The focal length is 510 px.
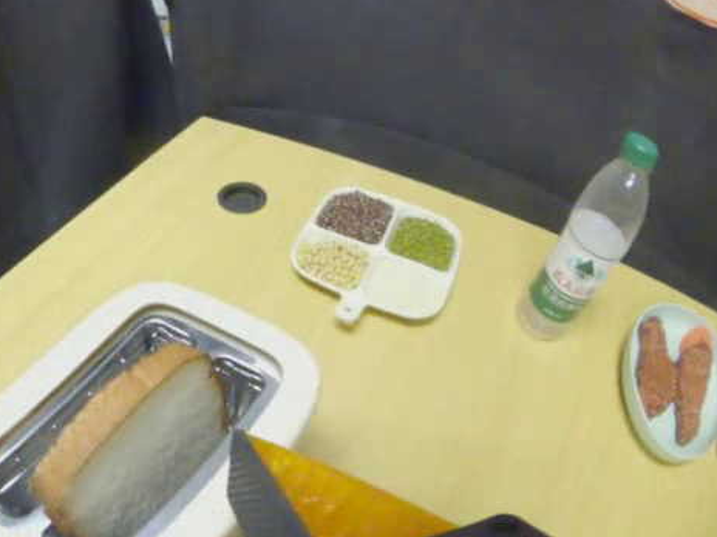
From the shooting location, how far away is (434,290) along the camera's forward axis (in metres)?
0.47

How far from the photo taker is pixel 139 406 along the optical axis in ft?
0.46

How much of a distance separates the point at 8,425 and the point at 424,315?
347 mm

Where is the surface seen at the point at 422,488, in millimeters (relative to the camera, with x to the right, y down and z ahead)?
(64, 180, 345)

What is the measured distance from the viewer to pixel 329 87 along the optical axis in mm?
622

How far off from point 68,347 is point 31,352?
202 mm

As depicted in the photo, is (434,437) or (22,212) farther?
(22,212)

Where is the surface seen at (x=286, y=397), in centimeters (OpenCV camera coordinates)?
(-2.6, 6.0, 20.1)

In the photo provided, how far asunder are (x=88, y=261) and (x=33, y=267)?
5.6 cm

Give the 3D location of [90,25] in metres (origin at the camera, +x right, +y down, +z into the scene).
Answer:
(-0.301, -0.356, 0.497)

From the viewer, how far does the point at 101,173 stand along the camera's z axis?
644mm

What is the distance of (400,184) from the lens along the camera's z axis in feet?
2.01

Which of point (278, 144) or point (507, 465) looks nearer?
point (507, 465)

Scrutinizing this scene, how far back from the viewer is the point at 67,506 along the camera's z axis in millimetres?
117

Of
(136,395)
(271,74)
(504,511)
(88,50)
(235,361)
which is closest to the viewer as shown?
(136,395)

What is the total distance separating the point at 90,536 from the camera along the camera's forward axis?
12.8 cm

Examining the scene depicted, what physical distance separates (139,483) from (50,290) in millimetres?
329

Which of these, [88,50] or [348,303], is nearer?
[348,303]

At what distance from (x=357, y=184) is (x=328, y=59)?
0.606 ft

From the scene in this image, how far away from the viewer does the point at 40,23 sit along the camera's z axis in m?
0.45

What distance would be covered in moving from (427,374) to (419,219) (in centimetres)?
19.8

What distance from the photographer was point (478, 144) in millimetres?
623

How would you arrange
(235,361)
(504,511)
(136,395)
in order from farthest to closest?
(504,511) → (235,361) → (136,395)
